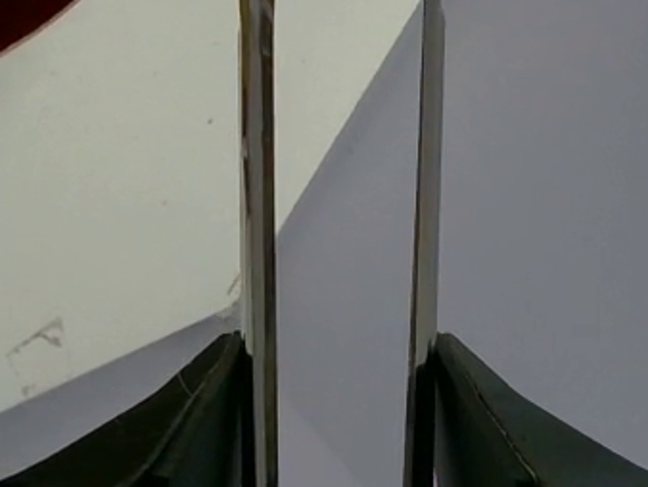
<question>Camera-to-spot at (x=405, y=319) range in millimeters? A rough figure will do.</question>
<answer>The spot at (x=405, y=319) sits about 712 millimeters away.</answer>
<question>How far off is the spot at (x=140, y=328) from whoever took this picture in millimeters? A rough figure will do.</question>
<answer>I'd say 690 millimeters.</answer>
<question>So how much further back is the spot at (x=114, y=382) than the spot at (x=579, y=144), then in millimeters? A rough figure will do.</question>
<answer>The gap is 149 millimeters.</answer>
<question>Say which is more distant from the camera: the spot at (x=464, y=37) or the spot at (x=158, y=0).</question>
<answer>It's the spot at (x=464, y=37).</answer>
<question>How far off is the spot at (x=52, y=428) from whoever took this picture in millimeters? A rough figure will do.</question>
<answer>It's about 659 millimeters away.</answer>
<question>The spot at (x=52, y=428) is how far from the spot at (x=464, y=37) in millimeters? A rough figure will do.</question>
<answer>roughly 478 millimeters</answer>
